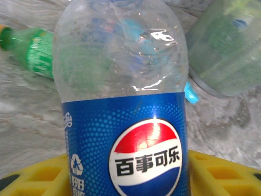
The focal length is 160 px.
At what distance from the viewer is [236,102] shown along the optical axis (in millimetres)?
429

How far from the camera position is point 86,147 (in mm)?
50

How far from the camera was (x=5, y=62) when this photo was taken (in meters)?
0.221

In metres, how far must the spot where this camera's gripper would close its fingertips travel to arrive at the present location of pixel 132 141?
0.049

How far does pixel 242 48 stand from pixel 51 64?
0.317 metres

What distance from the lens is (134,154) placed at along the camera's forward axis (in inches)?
1.93

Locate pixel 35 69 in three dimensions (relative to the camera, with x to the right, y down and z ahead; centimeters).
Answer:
(-12.6, -3.7, 20.7)

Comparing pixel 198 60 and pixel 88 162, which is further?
pixel 198 60

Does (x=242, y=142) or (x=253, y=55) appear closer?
(x=253, y=55)

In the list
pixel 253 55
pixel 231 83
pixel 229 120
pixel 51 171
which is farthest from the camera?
pixel 229 120

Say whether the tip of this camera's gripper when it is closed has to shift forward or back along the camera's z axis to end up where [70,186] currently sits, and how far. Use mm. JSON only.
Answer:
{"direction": "back", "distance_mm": 34}

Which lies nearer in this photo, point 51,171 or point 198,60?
point 51,171

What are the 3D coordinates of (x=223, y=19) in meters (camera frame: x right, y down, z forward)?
(0.169, -0.146, 0.295)

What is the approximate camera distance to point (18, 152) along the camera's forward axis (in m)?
0.183

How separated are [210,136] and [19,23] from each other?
406 millimetres

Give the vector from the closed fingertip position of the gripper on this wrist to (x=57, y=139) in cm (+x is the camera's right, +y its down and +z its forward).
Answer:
(-9.8, 1.8, 11.4)

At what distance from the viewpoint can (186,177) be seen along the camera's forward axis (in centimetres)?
6.1

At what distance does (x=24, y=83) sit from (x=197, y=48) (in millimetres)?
341

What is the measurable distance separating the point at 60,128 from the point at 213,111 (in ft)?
1.063

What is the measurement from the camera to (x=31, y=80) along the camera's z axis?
22.5 cm

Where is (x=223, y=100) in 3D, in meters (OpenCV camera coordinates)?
(0.232, 0.005, 0.407)

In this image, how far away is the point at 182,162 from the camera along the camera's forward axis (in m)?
0.058

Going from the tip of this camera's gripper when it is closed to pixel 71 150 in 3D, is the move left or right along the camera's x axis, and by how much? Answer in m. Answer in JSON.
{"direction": "left", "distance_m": 0.022}

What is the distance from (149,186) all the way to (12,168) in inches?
7.55

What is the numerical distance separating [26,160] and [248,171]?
211mm

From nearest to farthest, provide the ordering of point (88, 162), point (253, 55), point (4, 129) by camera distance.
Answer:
point (88, 162)
point (4, 129)
point (253, 55)

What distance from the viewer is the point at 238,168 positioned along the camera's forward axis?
6.6 cm
